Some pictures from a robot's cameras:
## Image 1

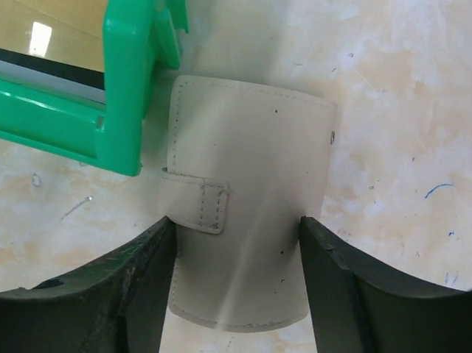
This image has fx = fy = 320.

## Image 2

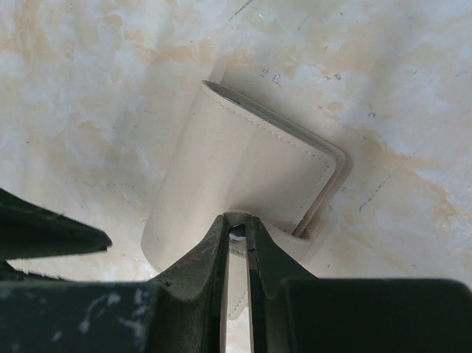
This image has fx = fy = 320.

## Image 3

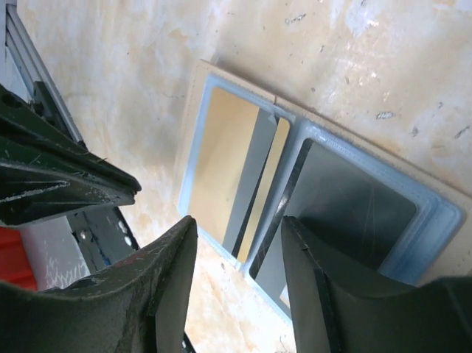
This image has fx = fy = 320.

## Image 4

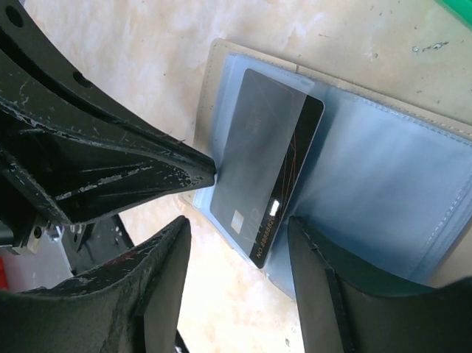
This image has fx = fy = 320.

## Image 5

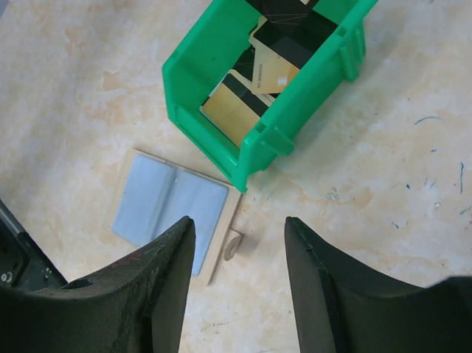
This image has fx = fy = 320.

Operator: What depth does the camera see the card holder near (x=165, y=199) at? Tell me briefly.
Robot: 353mm.
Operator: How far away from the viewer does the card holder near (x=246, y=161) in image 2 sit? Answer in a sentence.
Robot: The card holder near (x=246, y=161) in image 2 sits about 144mm away.
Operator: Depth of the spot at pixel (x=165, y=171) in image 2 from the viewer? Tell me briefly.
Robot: 194mm from the camera.
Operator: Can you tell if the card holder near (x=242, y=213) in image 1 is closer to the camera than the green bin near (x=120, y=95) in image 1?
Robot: No
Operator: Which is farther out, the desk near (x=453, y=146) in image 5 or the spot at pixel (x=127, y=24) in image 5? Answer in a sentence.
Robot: The spot at pixel (x=127, y=24) in image 5 is further away.
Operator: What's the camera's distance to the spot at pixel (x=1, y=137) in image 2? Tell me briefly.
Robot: Roughly 266mm from the viewpoint.
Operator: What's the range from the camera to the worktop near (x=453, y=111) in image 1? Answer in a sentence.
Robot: The worktop near (x=453, y=111) in image 1 sits about 171mm away.
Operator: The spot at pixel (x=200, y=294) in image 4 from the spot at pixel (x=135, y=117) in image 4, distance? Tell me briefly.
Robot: approx 123mm
